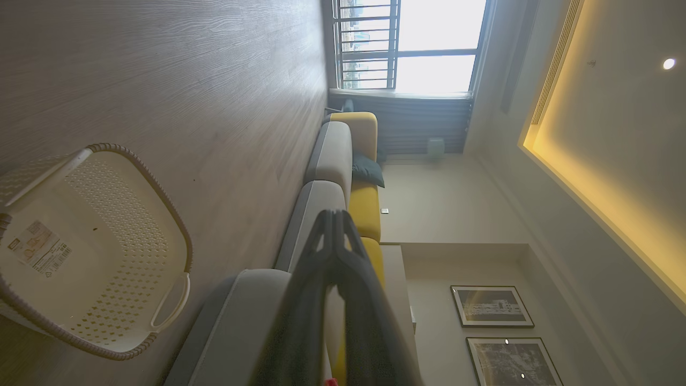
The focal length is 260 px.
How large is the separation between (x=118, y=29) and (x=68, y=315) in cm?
54.6

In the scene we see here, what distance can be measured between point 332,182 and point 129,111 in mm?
1518

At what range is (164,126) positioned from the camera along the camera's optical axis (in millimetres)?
648

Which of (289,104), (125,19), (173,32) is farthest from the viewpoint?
(289,104)

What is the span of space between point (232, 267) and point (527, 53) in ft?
12.431

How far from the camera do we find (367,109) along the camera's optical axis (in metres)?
3.600

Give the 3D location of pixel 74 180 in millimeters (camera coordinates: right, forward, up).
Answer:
(-419, 397, 6)

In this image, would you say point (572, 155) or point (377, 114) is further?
point (377, 114)

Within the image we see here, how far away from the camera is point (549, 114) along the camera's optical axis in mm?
2934

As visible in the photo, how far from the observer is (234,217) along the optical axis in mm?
1003

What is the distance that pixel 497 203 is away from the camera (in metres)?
2.940

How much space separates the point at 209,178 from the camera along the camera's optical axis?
2.779ft

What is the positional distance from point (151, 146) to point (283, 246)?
0.971 metres

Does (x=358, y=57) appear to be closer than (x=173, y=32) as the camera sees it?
No

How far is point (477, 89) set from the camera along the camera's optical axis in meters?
3.373

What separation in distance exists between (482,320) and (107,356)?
2478 mm

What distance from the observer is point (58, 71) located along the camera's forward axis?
16.02 inches

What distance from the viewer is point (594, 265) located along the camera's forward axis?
201.8 centimetres

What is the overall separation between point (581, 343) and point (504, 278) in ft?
2.363

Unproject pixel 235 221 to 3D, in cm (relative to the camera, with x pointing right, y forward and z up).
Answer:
(-40.9, 101.2, -14.2)

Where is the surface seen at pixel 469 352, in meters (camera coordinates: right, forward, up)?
(0.971, 1.934, -1.268)

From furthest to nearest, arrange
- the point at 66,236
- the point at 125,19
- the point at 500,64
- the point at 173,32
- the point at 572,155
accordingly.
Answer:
the point at 500,64, the point at 572,155, the point at 173,32, the point at 125,19, the point at 66,236

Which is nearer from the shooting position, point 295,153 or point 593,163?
point 295,153
